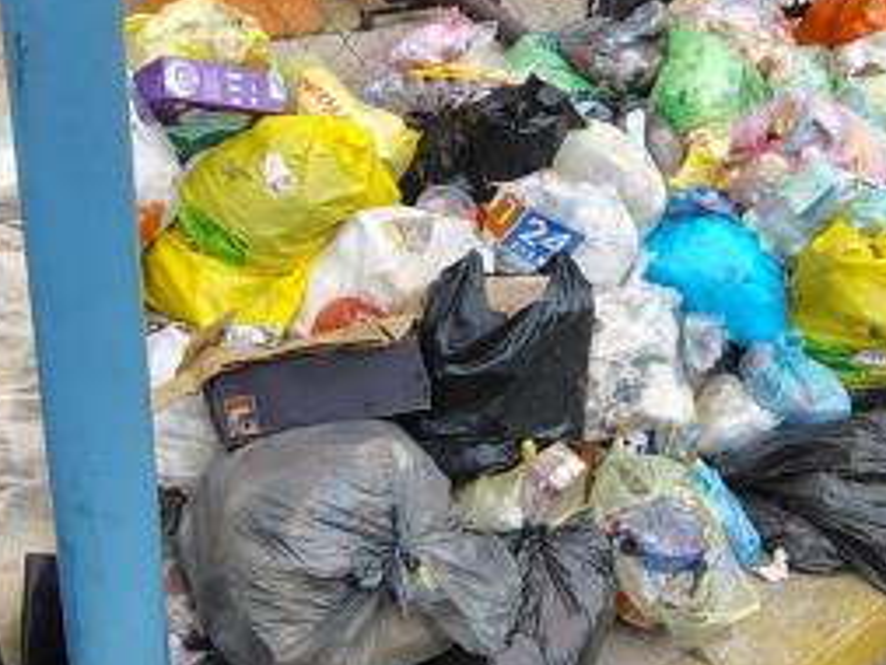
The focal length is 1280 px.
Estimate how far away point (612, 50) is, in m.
3.580
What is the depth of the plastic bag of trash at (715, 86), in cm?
340.0
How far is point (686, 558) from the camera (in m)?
2.197
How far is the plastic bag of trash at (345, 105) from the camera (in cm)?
274.4
